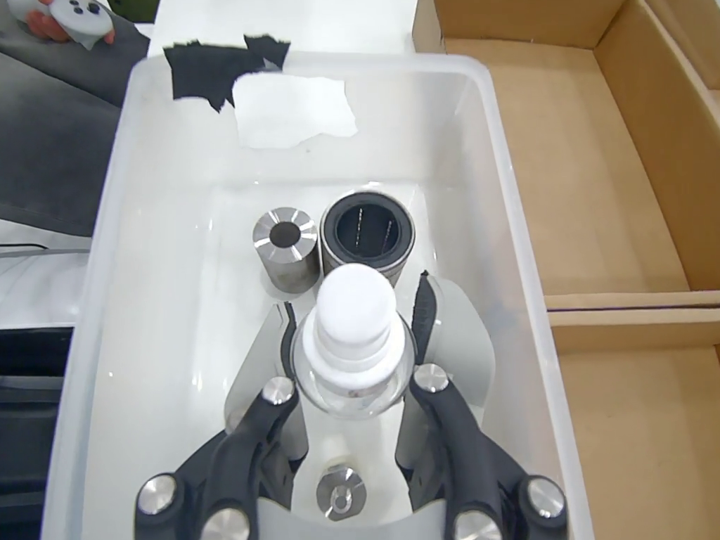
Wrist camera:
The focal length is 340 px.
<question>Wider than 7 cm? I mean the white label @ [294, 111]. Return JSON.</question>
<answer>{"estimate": false}</answer>
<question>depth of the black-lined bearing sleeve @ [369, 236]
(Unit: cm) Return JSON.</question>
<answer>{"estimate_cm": 20.4}</answer>
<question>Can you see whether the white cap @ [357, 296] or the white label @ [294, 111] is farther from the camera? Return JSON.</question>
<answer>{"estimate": "white label"}</answer>
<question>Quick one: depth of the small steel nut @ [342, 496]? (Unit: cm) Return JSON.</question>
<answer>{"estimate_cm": 15.9}</answer>
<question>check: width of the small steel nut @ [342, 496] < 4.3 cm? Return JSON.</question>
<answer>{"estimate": true}</answer>
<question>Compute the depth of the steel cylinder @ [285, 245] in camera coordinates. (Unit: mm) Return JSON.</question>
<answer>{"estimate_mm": 198}</answer>
